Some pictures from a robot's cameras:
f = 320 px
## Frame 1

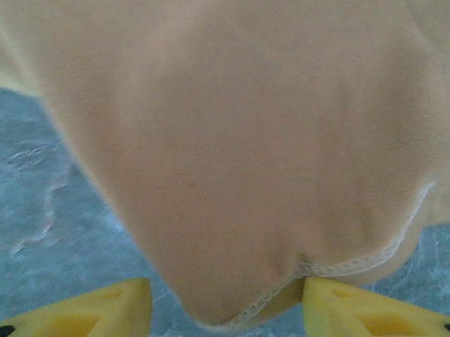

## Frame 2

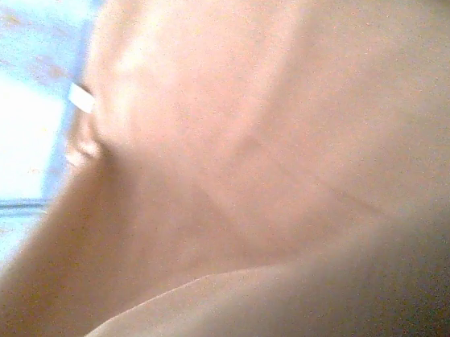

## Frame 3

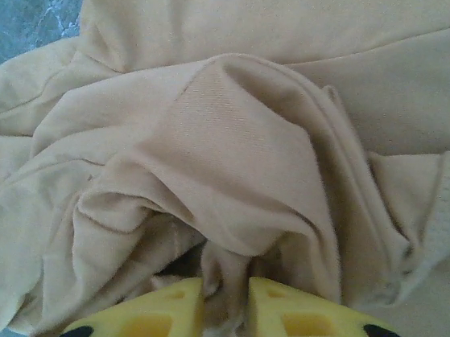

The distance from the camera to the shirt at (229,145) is 8.8 centimetres.
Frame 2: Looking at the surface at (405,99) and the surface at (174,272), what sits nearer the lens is the surface at (405,99).
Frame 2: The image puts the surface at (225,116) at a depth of 17.7 centimetres.
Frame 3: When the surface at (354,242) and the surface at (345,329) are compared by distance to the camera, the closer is the surface at (345,329).
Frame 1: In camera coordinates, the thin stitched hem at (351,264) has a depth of 9.4 centimetres.
